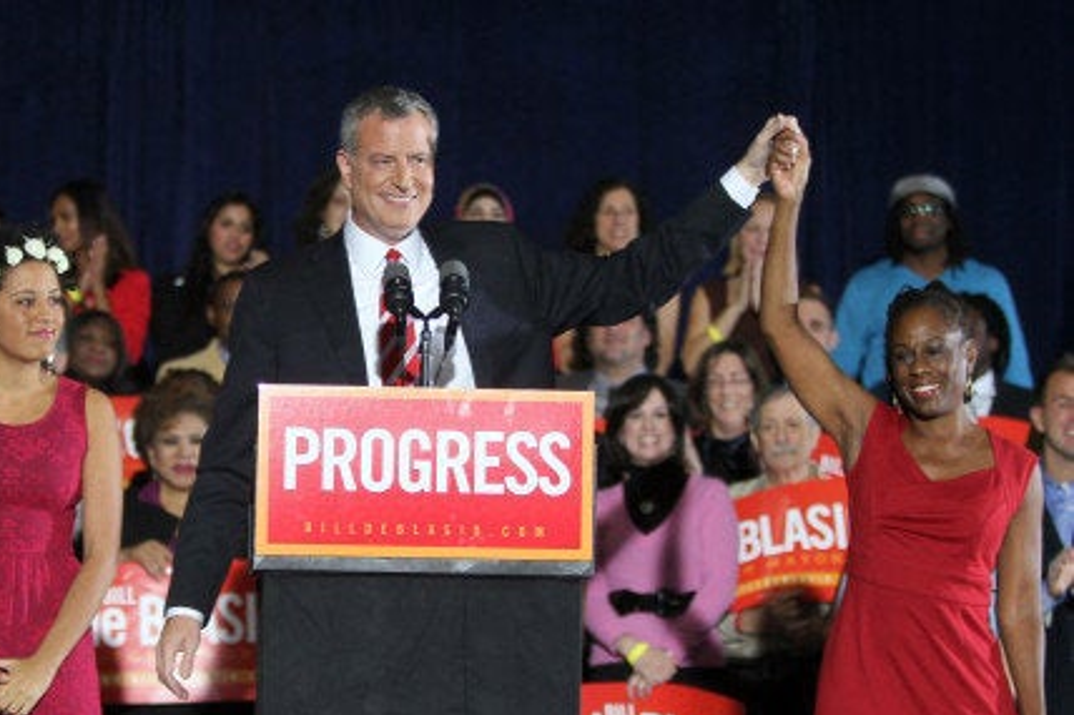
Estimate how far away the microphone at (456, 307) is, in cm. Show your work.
Opposite edges: (449, 260), (449, 350)
Physical span across the view ≈ 14.3 cm
Span in pixels = 350 - 260 = 90 px
Focal length ≈ 2320 px
Distance from the camera = focal length · physical span / span in pixels = 2320 · 14.3 / 90 = 368.6 cm
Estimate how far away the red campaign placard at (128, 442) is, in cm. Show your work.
Opposite edges: (125, 395), (128, 483)
Physical span across the view ≈ 27.0 cm
Span in pixels = √((128 - 125)² + (483 - 395)²) = 88 px
Distance from the camera = focal length · physical span / span in pixels = 2320 · 27.0 / 88 = 711.8 cm
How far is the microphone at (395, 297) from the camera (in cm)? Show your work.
Opposite edges: (397, 261), (397, 325)
Physical span across the view ≈ 10.2 cm
Span in pixels = 325 - 261 = 64 px
Distance from the camera = focal length · physical span / span in pixels = 2320 · 10.2 / 64 = 369.8 cm
